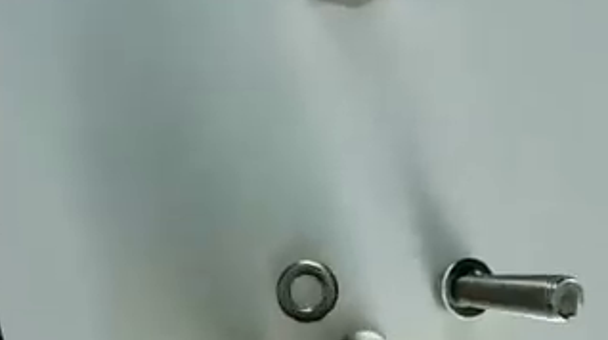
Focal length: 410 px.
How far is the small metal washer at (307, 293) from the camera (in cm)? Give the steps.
Real span ~ 2.0 cm
Opposite edges: (307, 260), (307, 321)
Apparent span = 321 - 260 = 61 px
Depth = focal length * real span / apparent span = 410 * 2.0 / 61 = 13.4 cm
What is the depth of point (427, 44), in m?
0.14
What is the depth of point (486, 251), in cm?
13.3
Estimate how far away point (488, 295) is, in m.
0.10
